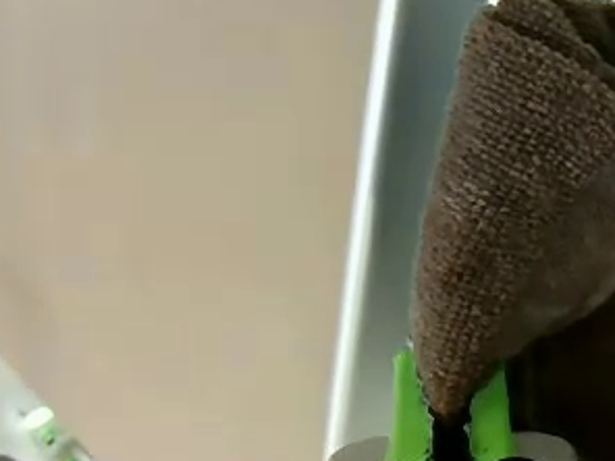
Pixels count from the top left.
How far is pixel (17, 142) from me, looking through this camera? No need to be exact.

44cm

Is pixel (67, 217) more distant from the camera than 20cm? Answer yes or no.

Yes

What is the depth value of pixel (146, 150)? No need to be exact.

33cm

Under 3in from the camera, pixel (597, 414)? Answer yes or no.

No

